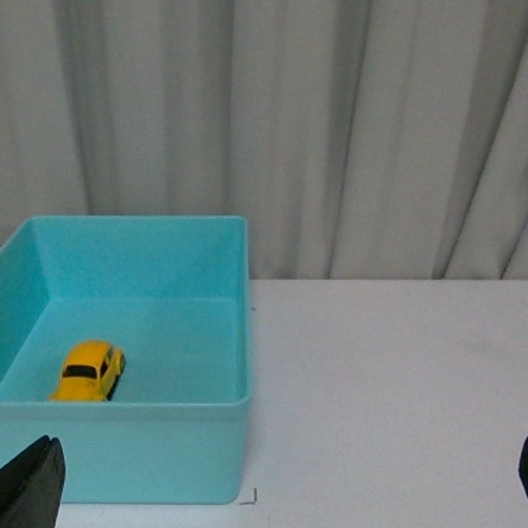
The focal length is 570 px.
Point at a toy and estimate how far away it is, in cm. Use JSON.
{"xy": [94, 363], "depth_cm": 47.3}
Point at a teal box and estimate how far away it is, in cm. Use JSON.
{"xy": [94, 291], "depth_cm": 64.3}
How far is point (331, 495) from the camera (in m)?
0.418
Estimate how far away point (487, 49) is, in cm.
55.7
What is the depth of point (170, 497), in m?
0.401
